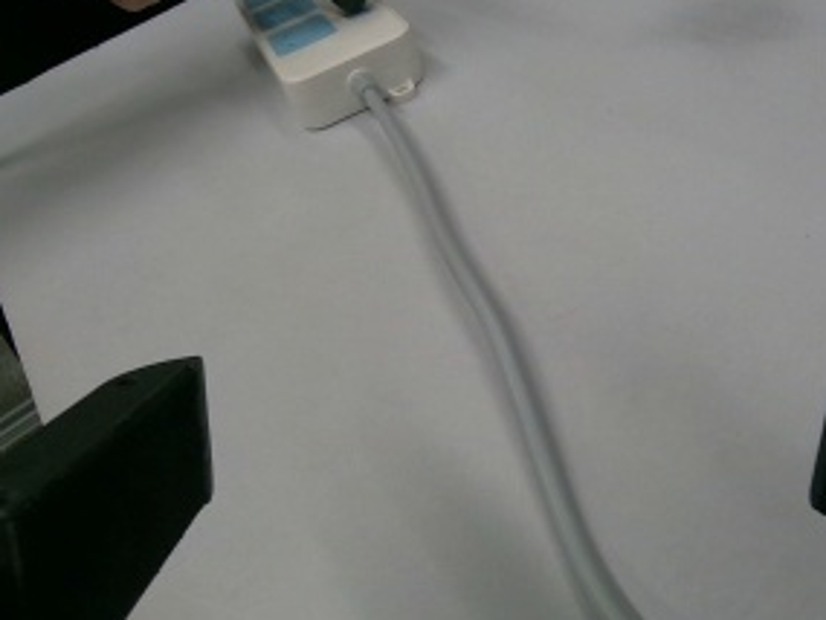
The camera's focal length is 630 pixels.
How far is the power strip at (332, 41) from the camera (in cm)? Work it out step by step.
True size: about 6.9 cm
Opposite edges: (270, 63), (401, 18)
Size in the image = sqrt((401 - 270)^2 + (63 - 18)^2) = 139 px
Depth = focal length * true size / size in the image = 630 * 6.9 / 139 = 31.3 cm
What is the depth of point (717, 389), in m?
0.179
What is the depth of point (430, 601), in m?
0.164
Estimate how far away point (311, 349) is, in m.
0.230
